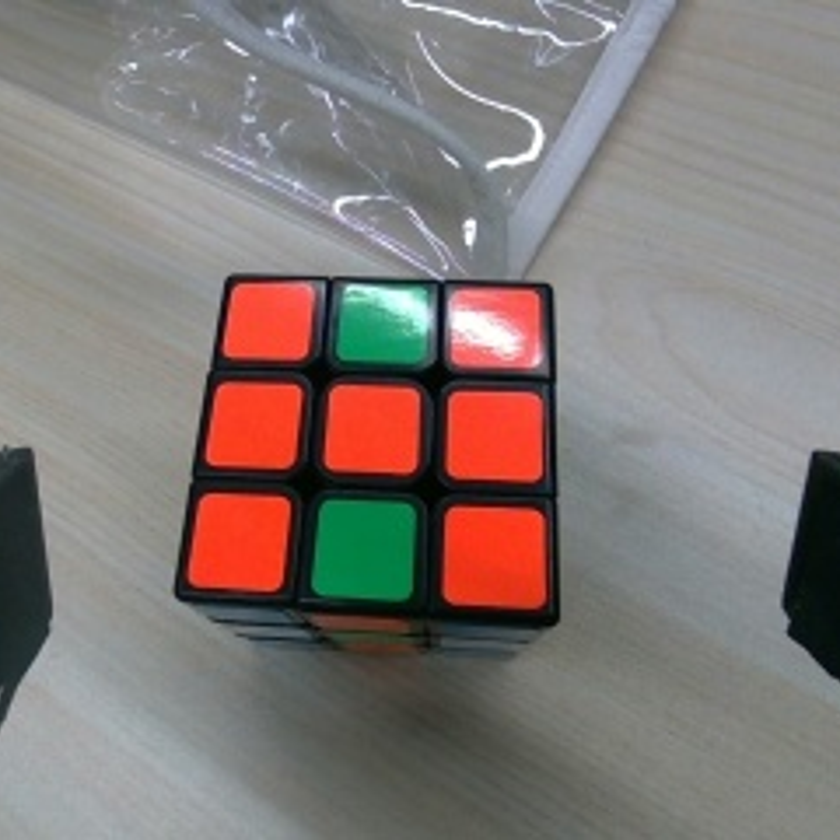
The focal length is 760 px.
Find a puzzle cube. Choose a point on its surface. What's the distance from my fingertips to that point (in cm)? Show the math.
Where the fingertips would meet: at (405, 463), depth ≈ 11.2 cm
Puzzle cube: at (369, 533), depth ≈ 11.2 cm
Forward = object depth − fingertip depth = 11.2 − 11.2 = 0.0 cm
Right of the fingertips ≈ -0.5 cm
Down from the fingertips ≈ 1.0 cm
Straight-line distance = √(forward² + right² + down²) = √(0.0² + (-0.5)² + 1.0²) = 1.1 cm
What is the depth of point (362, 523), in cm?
11.3
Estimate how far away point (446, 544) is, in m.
0.11
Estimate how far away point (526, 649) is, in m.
0.16
